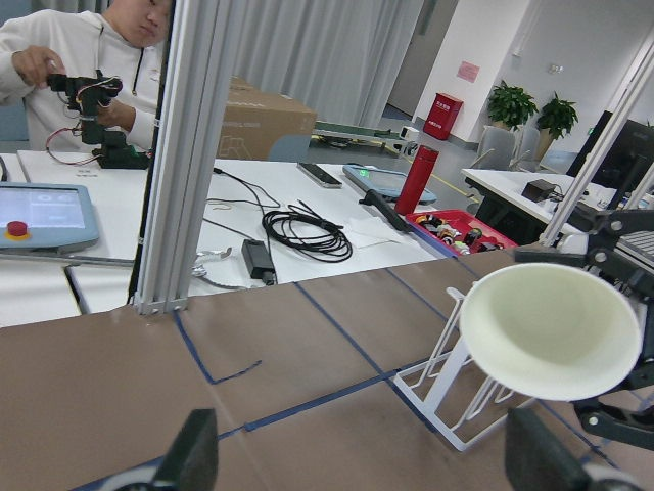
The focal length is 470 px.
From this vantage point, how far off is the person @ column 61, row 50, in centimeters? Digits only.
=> 133.0
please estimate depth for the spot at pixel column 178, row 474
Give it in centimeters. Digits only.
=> 11.0
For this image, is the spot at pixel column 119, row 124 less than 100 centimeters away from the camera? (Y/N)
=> N.
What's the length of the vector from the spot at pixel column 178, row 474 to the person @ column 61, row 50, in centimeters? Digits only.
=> 154.1
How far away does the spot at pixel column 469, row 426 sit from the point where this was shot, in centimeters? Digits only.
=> 66.6
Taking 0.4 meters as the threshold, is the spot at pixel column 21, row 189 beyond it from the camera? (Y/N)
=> Y.
